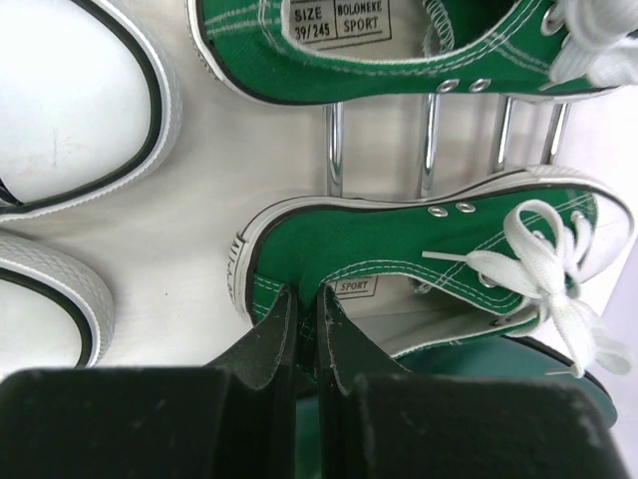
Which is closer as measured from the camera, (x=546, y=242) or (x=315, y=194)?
(x=546, y=242)

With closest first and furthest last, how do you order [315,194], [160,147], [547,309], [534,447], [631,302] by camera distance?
[534,447] → [160,147] → [547,309] → [315,194] → [631,302]

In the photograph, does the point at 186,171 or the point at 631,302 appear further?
the point at 631,302

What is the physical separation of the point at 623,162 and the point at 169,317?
38.0 cm

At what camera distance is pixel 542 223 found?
0.168m

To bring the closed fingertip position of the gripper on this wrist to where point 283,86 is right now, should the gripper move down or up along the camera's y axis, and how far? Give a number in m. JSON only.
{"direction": "up", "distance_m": 0.067}

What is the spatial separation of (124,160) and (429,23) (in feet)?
0.421

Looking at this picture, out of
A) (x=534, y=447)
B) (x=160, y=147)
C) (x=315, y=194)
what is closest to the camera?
(x=534, y=447)

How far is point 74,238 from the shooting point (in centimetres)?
17.0

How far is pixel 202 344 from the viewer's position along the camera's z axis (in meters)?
0.220

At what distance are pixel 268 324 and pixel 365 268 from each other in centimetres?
5.7

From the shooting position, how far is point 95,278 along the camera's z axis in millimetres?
167

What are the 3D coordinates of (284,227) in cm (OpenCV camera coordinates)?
(-1.3, -0.6, 15.0)

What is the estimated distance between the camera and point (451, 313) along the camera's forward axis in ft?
0.610

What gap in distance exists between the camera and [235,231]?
0.203 meters

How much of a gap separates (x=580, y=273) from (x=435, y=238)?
0.081m

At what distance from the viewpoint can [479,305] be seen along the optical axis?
163 mm

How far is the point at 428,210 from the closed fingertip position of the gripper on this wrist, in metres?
0.064

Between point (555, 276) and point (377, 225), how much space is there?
0.238 ft

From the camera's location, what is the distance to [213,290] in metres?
0.210

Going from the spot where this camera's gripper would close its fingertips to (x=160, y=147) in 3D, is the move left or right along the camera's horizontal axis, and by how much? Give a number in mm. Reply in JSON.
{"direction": "left", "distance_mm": 52}

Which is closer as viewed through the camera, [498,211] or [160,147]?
[160,147]

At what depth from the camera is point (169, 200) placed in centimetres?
18.2

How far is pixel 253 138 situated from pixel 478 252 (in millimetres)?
115

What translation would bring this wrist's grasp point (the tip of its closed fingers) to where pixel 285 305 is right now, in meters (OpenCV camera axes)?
(-0.006, -0.001, -0.030)

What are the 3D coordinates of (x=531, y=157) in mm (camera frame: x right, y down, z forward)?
(151, -61, 275)

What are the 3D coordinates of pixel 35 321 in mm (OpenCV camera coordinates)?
(-106, 30, 145)
